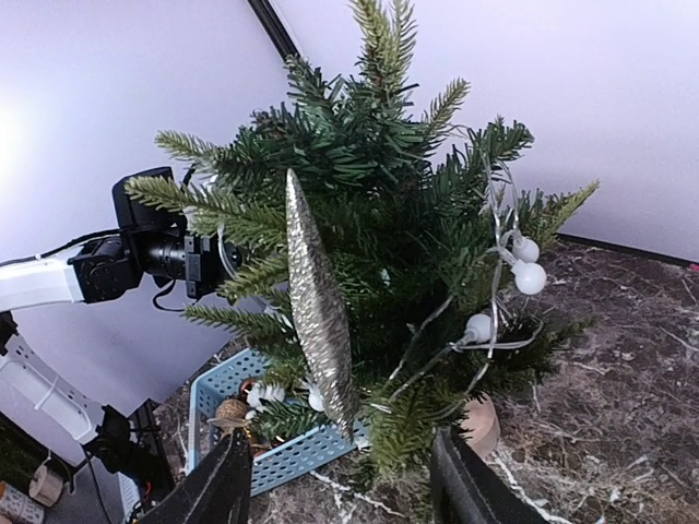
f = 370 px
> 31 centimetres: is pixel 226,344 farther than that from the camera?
yes
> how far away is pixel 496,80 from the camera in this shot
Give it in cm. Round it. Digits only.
47
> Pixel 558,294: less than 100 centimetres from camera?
yes
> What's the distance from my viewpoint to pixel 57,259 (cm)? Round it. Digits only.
35
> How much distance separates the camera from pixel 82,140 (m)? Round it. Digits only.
0.56
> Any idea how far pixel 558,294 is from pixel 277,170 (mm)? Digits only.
454
